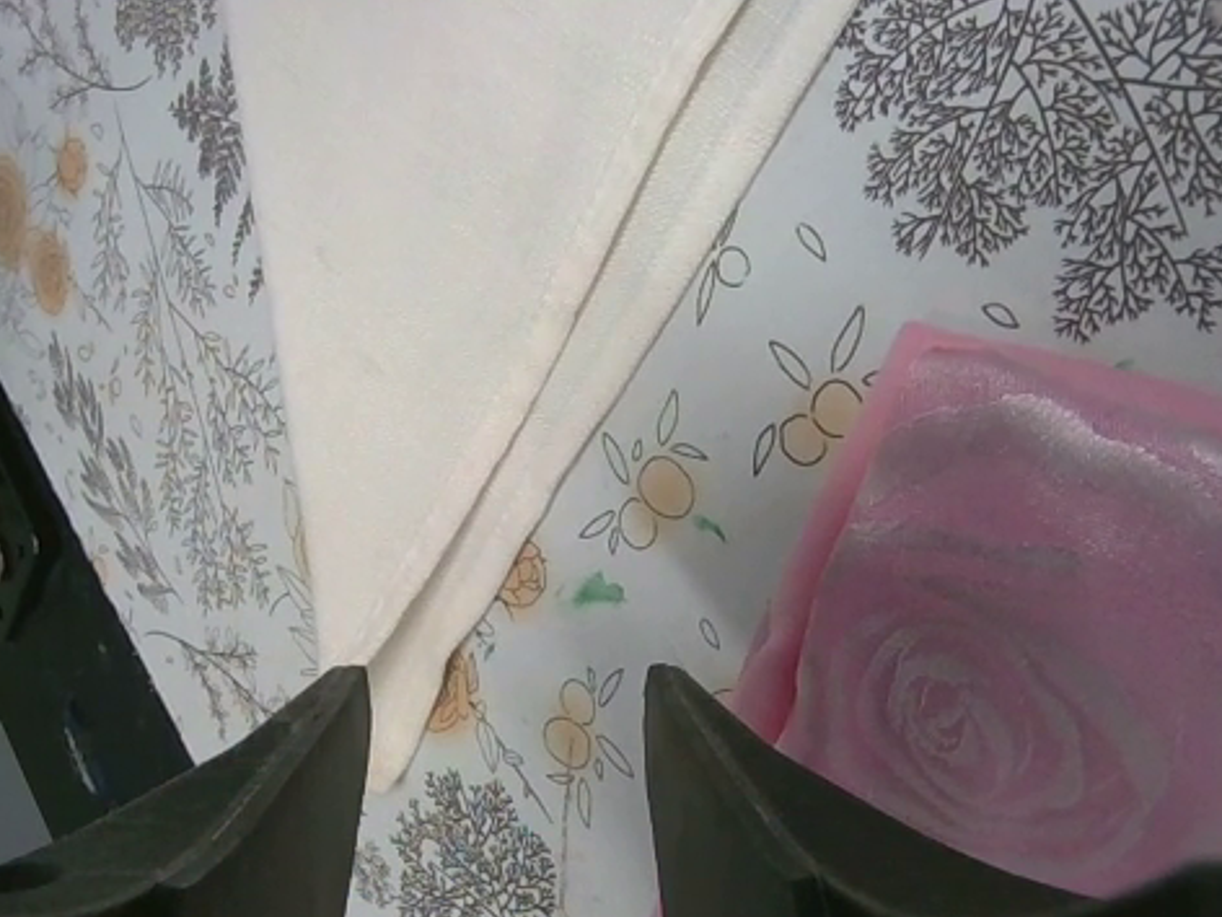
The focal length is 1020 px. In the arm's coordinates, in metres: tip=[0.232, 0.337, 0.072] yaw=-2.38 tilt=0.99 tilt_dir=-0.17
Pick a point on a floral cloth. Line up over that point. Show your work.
Floral cloth: at (1067, 130)
Where the gripper would land: (708, 630)
Offset right in the picture ≈ 0.058 m
Offset up in the picture ≈ 0.079 m
Picture right, in the arm's axes = (cos(yaw), sin(yaw)) = (cos(-2.38), sin(-2.38)) = (-0.724, -0.690)
Picture up, in the arm's axes = (-sin(yaw), cos(yaw)) = (0.690, -0.724)
Move = offset right × picture right + offset up × picture up = 0.058 × (-0.724, -0.690) + 0.079 × (0.690, -0.724) = (0.013, -0.097) m
Goal = tip + move = (0.232, 0.337) + (0.013, -0.097) = (0.245, 0.240) m
Distance to move = √(0.013² + (-0.097)²) = 0.098 m
Lined up before the move (within 0.02 m)? 0.098 ≥ 0.02, so no
